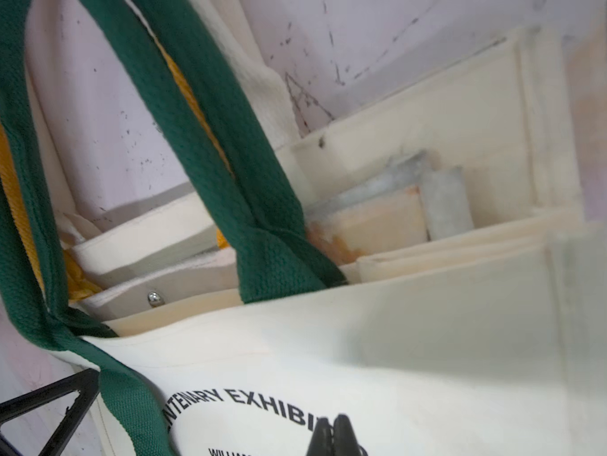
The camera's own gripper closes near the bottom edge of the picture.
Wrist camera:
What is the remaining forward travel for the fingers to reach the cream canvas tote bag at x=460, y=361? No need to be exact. 1 cm
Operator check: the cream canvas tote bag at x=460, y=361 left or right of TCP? right
